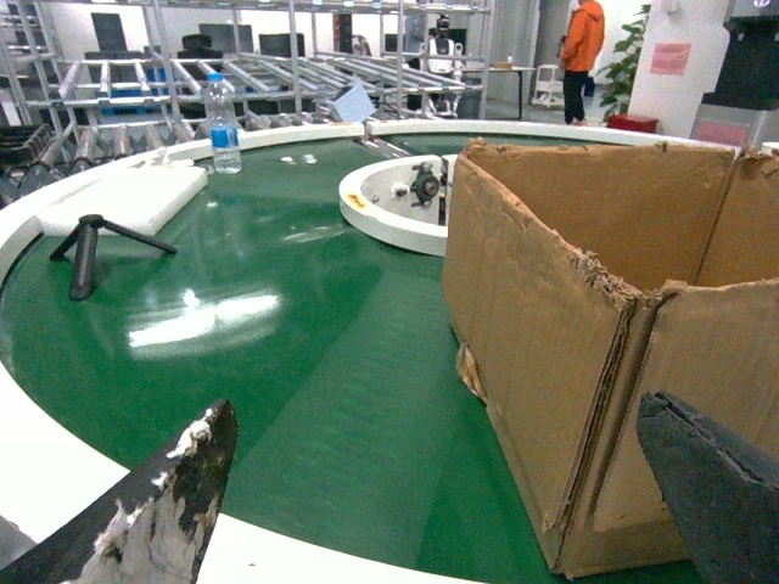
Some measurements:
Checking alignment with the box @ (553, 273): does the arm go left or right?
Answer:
right
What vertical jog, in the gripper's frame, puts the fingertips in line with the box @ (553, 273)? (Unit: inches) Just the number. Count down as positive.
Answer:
2.1
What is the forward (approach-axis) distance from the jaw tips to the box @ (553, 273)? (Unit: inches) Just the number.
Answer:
6.7
